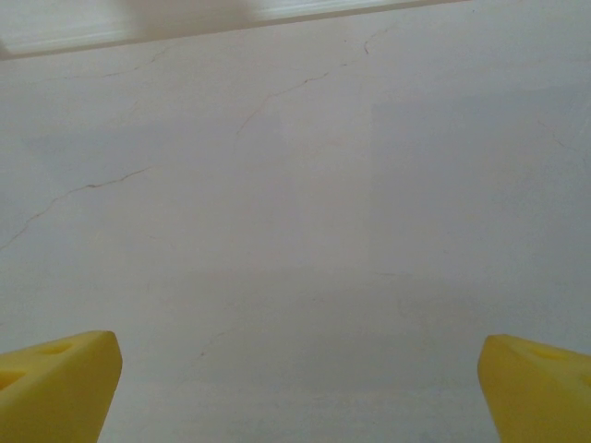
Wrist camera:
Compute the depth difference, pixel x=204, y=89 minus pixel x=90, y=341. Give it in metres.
Something like 0.237 meters.
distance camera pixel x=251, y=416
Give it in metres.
It's about 0.149 meters away.
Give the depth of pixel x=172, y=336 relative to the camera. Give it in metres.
Pixel x=172, y=336 sits about 0.177 meters away.
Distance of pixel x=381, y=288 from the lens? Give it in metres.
Roughly 0.176 meters from the viewpoint.
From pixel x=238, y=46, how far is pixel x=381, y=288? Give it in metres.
Close to 0.296 meters.
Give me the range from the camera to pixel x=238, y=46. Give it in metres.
Roughly 0.362 meters.
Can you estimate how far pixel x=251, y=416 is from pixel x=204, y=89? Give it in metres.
roughly 0.268 meters
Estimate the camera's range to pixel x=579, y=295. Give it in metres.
I'd estimate 0.159 meters.
